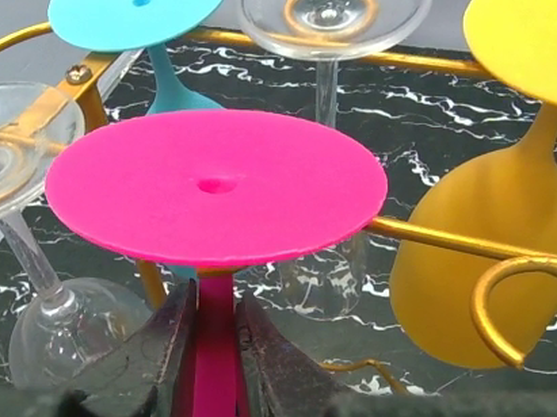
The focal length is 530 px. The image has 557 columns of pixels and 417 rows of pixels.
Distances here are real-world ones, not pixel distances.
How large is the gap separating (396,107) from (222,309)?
1.931 ft

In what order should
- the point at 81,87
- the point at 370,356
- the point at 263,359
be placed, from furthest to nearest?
1. the point at 370,356
2. the point at 81,87
3. the point at 263,359

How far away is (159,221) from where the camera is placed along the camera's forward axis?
105mm

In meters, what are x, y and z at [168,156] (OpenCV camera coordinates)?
(-0.027, -0.013, 0.128)

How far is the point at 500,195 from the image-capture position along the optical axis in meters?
0.222

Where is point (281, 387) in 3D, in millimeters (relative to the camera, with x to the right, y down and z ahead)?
(0, 27, 80)

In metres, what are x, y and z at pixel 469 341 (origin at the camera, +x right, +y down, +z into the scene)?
(0.091, 0.064, 0.263)

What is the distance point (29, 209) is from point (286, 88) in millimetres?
359

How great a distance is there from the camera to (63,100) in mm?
165

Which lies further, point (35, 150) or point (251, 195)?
point (35, 150)

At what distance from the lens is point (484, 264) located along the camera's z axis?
0.763 feet

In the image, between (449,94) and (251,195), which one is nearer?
(251,195)

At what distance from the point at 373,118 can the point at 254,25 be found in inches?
19.28

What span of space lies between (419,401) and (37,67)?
0.683 meters

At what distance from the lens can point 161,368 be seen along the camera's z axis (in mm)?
86

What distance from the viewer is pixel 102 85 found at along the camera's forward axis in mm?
739

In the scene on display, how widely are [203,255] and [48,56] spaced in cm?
63.5

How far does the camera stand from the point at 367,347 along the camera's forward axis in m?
0.468

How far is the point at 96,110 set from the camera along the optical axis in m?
0.196

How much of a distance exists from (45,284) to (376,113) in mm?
541

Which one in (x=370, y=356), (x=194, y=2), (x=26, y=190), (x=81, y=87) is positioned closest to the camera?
(x=26, y=190)

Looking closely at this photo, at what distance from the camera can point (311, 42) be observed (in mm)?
190

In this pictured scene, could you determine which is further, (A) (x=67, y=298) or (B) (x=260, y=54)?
(B) (x=260, y=54)
